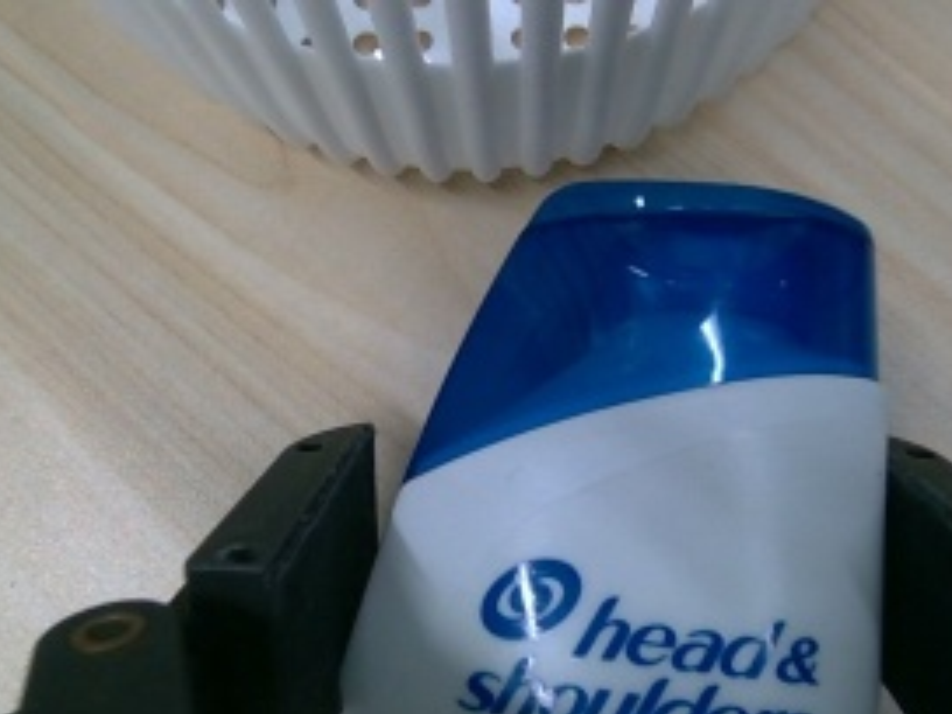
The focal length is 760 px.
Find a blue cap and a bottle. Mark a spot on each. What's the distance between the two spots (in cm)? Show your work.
Blue cap: pixel (673, 288), depth ≈ 7.5 cm
Bottle: pixel (614, 663), depth ≈ 6.5 cm
Difference in the image plane ≈ 3.5 cm
Depth difference = 7.5 − 6.5 = 1.0 cm
Total distance = √(difference in the image plane² + depth difference²) = √(3.5² + 1.0²) = 3.6 cm
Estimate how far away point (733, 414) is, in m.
0.07
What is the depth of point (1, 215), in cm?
11.9
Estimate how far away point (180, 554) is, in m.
0.11
